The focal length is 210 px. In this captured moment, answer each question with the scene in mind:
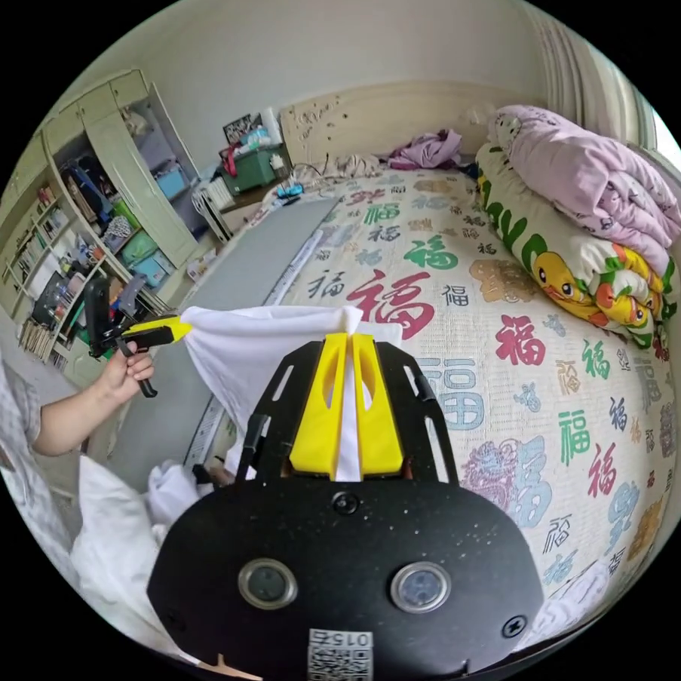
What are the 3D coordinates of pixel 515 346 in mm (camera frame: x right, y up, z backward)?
(339, -12, -325)

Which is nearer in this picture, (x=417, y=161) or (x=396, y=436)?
(x=396, y=436)

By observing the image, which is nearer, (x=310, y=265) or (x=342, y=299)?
(x=342, y=299)

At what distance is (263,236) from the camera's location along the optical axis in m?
0.821

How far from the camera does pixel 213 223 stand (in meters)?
1.507

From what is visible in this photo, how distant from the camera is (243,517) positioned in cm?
4.0

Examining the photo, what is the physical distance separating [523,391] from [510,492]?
0.174m

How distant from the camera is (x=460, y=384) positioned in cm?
32.2

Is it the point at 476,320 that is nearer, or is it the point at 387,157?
the point at 476,320

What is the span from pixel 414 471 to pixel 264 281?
66.0 cm

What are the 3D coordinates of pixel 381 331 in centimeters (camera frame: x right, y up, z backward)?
(7.5, 1.6, -37.9)

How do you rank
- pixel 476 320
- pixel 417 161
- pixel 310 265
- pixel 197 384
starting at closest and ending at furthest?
pixel 476 320 → pixel 197 384 → pixel 310 265 → pixel 417 161

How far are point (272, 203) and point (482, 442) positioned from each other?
137.1 cm

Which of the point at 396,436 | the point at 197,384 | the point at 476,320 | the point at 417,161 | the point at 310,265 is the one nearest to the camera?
the point at 396,436

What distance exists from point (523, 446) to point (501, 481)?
0.221 feet

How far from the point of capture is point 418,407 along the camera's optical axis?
0.074m

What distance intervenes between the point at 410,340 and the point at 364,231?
439mm

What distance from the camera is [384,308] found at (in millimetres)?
444

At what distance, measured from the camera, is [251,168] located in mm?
1157

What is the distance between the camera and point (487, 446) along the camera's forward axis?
25.6 centimetres

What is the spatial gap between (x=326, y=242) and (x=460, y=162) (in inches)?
40.44

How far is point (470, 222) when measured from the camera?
1.845ft

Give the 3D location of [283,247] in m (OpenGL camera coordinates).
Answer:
(-0.206, 0.332, -0.707)
